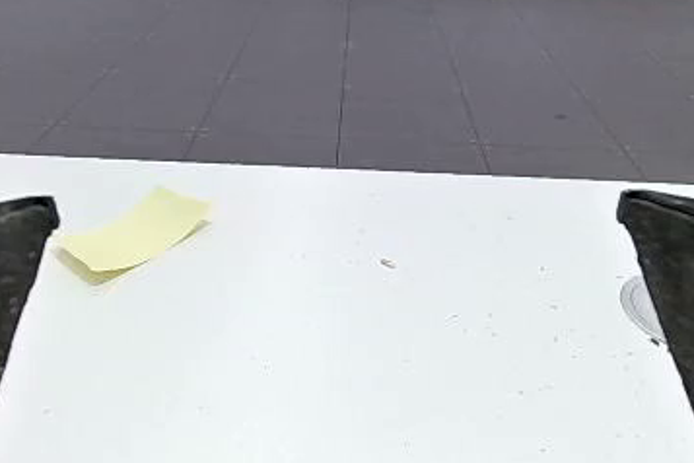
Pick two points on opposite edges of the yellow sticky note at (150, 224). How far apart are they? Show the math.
Physical span ~ 8.4 cm
Endpoints: (81, 262), (197, 199)
Span in pixels = sqrt((197 - 81)**2 + (262 - 199)**2) = 132 px
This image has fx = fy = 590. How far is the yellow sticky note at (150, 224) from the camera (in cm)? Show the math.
Distance = focal length * physical span / span in pixels = 590 * 8.4 / 132 = 37.5 cm
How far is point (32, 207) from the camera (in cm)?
9.2
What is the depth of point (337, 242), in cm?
37.9
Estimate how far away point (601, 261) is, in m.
0.37
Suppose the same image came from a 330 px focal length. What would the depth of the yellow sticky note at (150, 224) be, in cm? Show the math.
Distance = focal length * physical span / span in pixels = 330 * 8.4 / 132 = 21.0 cm
